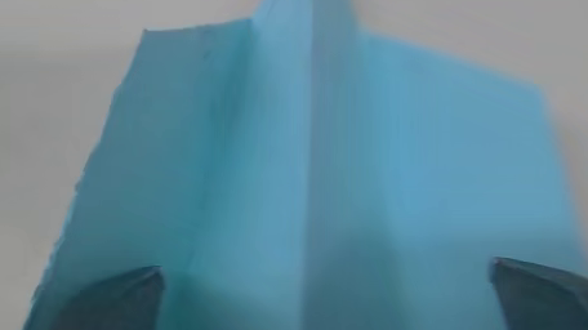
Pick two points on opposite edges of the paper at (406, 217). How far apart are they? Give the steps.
Real size ~ 10.2 cm
Edges: (89, 160), (581, 249)
Size in pixels = sqrt((581 - 89)**2 + (249 - 160)**2) = 500 px
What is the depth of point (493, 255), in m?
0.108
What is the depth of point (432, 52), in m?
0.142
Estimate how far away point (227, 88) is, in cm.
12.2
